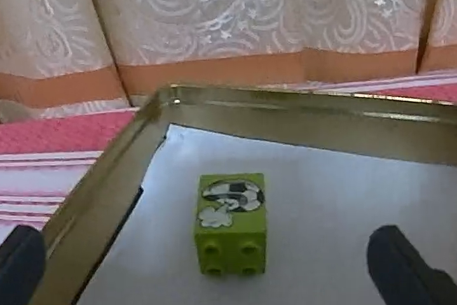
### From this photo, how wide is the green brick near (232,200), in millimetres? A rough figure will do. Leave out the unit.
31

### Depth reading at the brass-coloured tin tray near (373,126), in millimetres? A rough figure will do. Leave out the unit.
220

### Tell me the actual length of the green brick near (232,200). I need it in millimetres. A rough figure will do. Leave out the unit.
48

